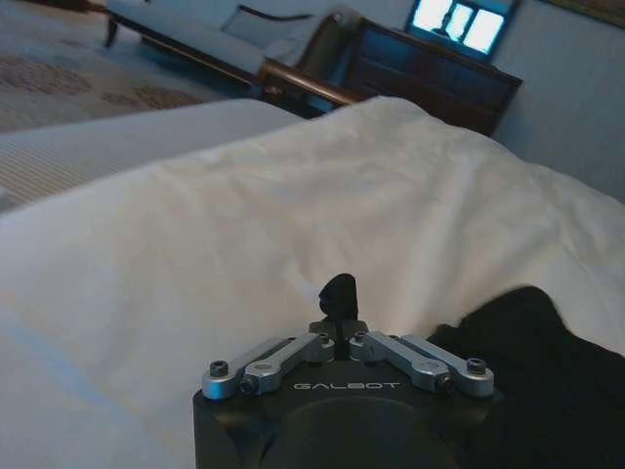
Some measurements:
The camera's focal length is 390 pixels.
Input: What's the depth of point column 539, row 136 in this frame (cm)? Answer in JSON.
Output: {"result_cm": 299.5}
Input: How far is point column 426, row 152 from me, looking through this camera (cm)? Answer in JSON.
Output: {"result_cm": 84.6}
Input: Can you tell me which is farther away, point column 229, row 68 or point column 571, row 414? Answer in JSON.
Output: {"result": "point column 229, row 68"}
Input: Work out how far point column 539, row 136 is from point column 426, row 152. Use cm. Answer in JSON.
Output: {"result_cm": 270.3}
